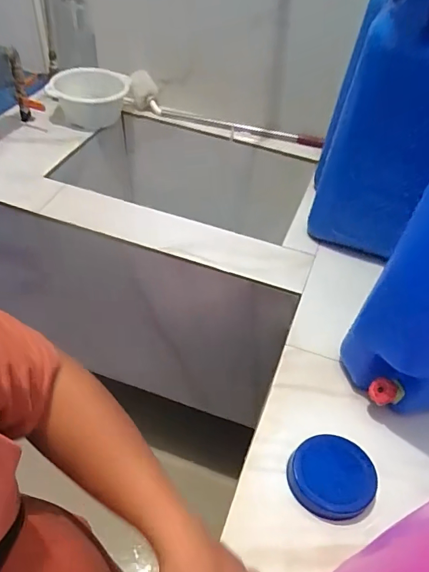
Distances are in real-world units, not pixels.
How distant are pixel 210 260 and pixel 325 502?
52.6 cm

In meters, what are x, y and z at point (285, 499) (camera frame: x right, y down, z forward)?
(0.100, 0.301, 0.529)

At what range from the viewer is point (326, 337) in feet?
3.28

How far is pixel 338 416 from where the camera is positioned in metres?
0.64

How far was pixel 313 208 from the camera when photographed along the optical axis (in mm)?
1013

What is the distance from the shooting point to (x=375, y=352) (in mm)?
628

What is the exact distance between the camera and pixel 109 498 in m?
0.35

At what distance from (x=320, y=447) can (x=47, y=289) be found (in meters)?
0.89

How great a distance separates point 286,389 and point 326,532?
23.6 centimetres

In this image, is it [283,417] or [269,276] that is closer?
[283,417]

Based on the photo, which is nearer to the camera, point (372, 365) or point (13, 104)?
point (372, 365)

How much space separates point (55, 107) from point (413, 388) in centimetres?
116.1

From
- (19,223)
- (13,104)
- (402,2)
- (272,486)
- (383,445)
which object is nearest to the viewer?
(272,486)

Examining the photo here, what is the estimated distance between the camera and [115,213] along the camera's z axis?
1.05 metres

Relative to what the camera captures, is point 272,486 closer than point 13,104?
Yes

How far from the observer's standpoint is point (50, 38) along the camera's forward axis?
5.008 feet

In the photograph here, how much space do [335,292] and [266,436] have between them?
0.46 m

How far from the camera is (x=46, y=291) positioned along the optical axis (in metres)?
1.19

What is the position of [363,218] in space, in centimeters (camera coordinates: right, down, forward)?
(30.4, -11.0, 95.5)

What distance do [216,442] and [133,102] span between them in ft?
3.30

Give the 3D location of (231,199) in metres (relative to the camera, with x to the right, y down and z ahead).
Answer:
(0.050, -0.234, 1.490)

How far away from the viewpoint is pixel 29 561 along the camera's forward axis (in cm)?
27.4

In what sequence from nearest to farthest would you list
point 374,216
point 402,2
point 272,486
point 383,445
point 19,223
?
1. point 272,486
2. point 383,445
3. point 402,2
4. point 374,216
5. point 19,223
